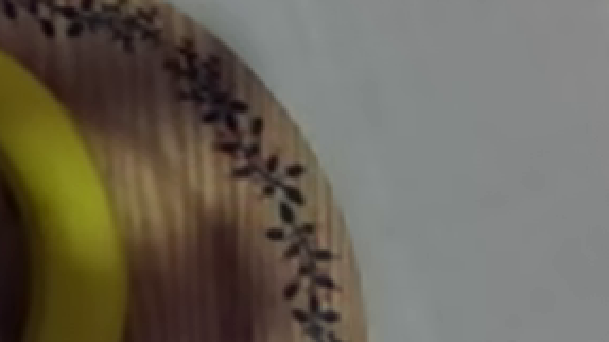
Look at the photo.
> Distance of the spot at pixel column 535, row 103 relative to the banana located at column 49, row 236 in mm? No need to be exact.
It comes to 248 millimeters.
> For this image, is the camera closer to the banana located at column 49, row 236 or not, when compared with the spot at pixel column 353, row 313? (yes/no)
yes
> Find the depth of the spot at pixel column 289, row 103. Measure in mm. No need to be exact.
Looks like 339 millimeters.
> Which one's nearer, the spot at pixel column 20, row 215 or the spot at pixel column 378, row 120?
The spot at pixel column 20, row 215 is nearer the lens.
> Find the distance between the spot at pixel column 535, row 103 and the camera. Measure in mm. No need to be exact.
Looks like 398 millimeters.
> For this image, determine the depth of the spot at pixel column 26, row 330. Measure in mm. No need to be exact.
Around 264 millimeters.
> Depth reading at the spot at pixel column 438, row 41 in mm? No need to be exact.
Roughly 378 millimeters from the viewpoint.
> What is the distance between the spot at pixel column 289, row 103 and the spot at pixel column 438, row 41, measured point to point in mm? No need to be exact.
85 millimeters or so.
